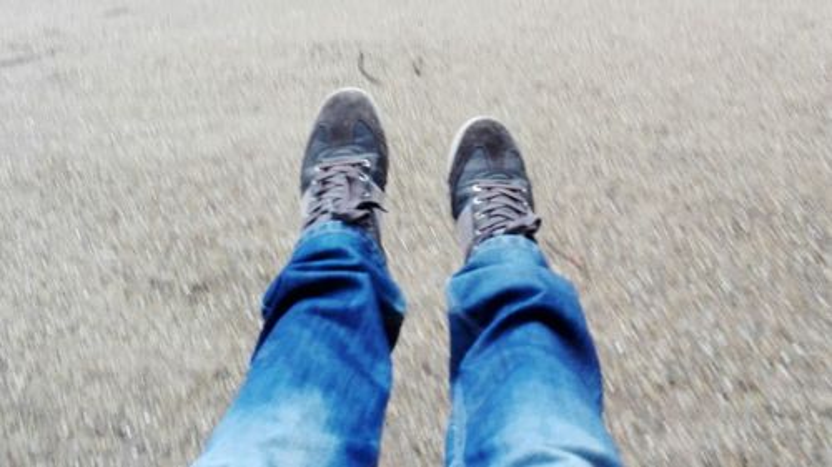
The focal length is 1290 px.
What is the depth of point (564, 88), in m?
1.83
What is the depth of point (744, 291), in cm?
143.2
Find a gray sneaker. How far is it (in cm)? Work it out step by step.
Pixel: (345, 163)
Edges: (343, 221), (350, 88)
Apparent size = sqrt((350 - 343)^2 + (221 - 88)^2) = 133 px
Actual size: about 16.0 cm
Depth = focal length * actual size / apparent size = 1290 * 16.0 / 133 = 155.2 cm
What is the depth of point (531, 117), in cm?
176.2
